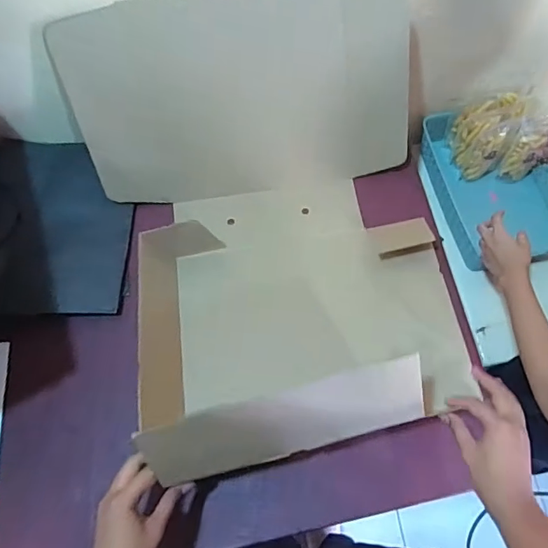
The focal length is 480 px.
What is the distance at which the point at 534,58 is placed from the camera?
32.70 inches

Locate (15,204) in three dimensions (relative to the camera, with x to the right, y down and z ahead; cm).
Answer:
(-38.7, -11.1, 78.9)

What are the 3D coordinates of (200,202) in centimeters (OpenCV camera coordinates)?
(-11.4, -12.2, 80.2)

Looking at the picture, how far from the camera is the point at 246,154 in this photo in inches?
30.79

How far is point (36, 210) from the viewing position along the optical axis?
790mm

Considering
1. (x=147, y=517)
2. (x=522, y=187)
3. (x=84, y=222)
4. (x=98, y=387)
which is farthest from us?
(x=522, y=187)

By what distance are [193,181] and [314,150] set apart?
20.1 cm

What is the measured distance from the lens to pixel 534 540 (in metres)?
0.450

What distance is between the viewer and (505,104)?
2.760 ft

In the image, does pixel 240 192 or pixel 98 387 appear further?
pixel 240 192

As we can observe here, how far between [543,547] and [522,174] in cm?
67.7

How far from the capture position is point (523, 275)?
2.087 ft

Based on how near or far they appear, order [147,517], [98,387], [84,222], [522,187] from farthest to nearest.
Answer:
[522,187], [84,222], [98,387], [147,517]

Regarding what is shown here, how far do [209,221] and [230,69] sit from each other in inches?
9.36

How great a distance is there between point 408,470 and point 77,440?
43.8 cm

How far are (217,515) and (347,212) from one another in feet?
1.547

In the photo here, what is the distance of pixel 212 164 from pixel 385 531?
1062mm

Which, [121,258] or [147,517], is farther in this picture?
[121,258]

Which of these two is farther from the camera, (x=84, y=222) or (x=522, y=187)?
(x=522, y=187)

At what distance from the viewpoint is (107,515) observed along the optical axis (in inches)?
20.41

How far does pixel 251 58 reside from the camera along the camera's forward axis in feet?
2.368

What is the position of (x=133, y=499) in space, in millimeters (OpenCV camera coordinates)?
(-138, 226, 527)

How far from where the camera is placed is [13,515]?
0.660 metres
